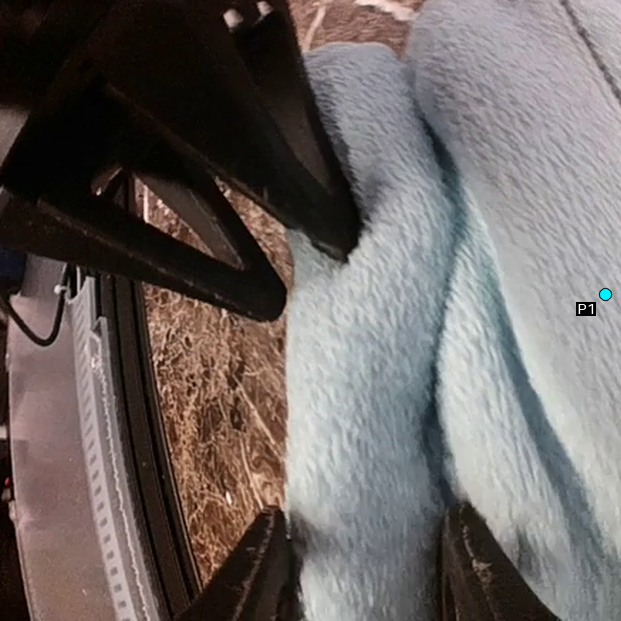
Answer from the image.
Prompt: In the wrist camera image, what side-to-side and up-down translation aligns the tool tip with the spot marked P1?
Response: 4.7 cm to the right, then 4.7 cm up.

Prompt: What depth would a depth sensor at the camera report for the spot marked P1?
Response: 8.8 cm.

